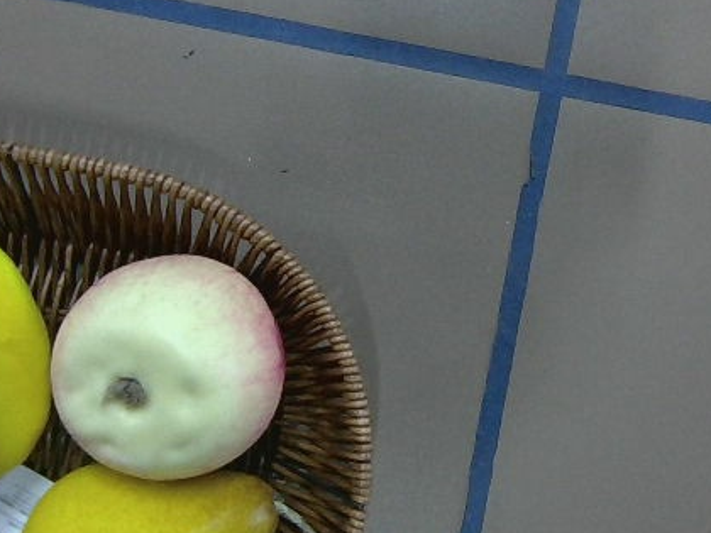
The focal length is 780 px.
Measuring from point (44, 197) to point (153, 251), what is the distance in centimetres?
4.6

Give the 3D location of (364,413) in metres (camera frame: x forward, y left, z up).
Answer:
(0.303, -0.004, -0.057)

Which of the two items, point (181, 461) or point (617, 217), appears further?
point (617, 217)

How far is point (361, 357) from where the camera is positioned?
0.347 meters

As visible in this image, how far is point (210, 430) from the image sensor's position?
0.268 m

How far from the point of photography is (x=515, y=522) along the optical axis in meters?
0.346

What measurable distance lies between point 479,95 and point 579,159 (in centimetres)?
5.3

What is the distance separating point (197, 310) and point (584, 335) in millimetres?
173

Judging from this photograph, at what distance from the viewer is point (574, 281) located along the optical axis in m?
0.344

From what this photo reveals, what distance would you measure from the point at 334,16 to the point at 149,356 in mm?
172

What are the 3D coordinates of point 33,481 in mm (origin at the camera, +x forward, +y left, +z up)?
(334, 133, -89)

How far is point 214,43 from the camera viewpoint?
0.348 meters

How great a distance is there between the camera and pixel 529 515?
0.346 m

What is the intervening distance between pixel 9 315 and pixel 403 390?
0.532 feet

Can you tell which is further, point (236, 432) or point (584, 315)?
point (584, 315)

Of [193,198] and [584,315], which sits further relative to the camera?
[584,315]

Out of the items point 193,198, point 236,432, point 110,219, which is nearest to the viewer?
point 236,432

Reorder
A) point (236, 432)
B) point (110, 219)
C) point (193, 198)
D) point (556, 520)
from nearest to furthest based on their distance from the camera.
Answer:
point (236, 432) < point (193, 198) < point (110, 219) < point (556, 520)

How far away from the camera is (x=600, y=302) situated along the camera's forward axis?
34.4cm

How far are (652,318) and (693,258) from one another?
0.108 ft

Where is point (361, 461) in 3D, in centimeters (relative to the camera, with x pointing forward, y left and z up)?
(30.4, -0.2, -7.6)

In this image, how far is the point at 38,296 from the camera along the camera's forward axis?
341 mm

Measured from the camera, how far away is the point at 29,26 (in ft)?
1.149
